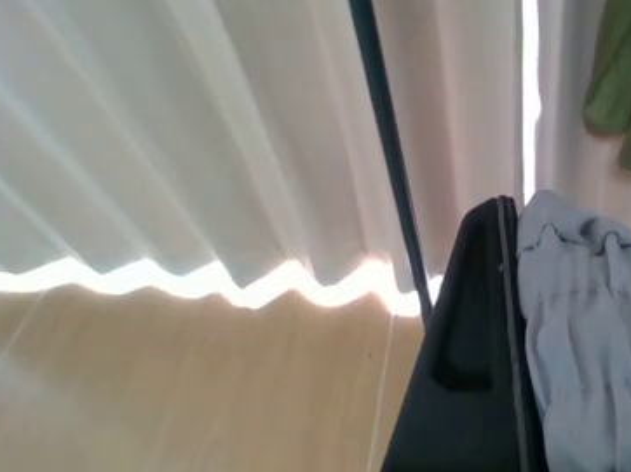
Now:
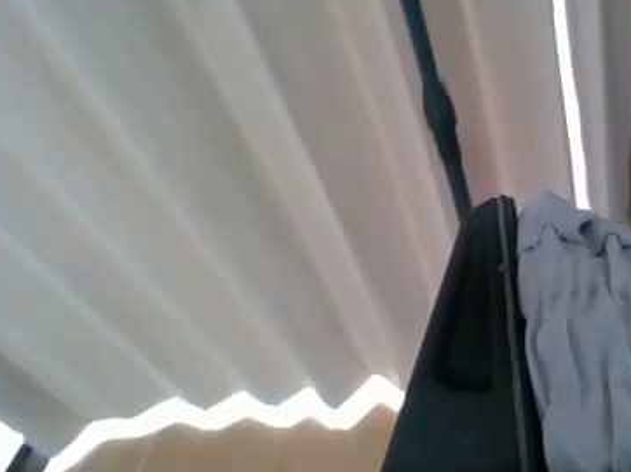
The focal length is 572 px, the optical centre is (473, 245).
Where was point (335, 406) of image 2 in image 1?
[244, 285]
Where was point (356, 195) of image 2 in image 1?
[263, 38]
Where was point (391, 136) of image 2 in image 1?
out of view
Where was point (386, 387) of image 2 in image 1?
[300, 273]
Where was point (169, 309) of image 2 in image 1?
[52, 149]
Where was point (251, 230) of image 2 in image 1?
[142, 65]
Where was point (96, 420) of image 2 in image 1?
out of view
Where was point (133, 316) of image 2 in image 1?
[8, 150]
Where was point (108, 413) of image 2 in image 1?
out of view
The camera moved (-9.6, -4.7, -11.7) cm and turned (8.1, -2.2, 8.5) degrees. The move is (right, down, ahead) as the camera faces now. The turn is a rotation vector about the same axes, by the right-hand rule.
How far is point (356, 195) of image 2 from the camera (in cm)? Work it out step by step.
Match in image 1: (263, 38)
Lens distortion: small
Without the rotation = (263, 38) rotated by (-8.1, 2.2, -8.5) degrees = (274, 157)
Shift in x = 274 - 356 = -82 px
Pixels from centre = 274 - 473 = -199 px
Depth = (focal length · move right - pixels from centre · move ahead) / shift = (572 · (-9.6) - (-199) · (-11.7)) / (-82) = (-5491.2 - 2328.3) / (-82) = -7819.5 / (-82) = 95.4 cm
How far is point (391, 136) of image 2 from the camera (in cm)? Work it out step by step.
Match in image 1: out of view, so can't triangulate
Depth ≈ 88.2 cm
